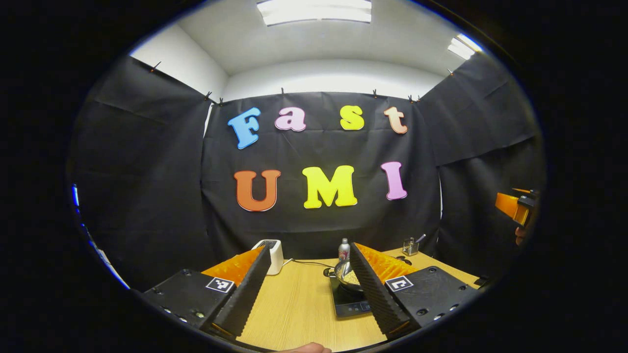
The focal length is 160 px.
estimated depth of point column 408, row 229:
915 mm
estimated depth of point column 379, row 191:
1009 mm
estimated depth of point column 292, row 101:
1058 mm
estimated depth of the bottle at pixel column 344, row 249:
657 mm
estimated depth of point column 277, row 250:
662 mm
